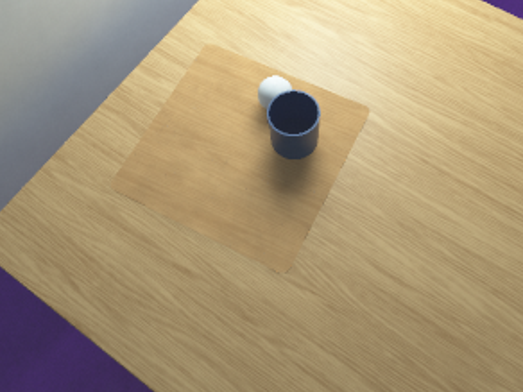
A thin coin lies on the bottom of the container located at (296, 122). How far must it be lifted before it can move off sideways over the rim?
100 mm
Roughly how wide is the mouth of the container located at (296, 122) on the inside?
94 mm
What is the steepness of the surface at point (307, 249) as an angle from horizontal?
2°
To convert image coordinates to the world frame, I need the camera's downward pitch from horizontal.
68°
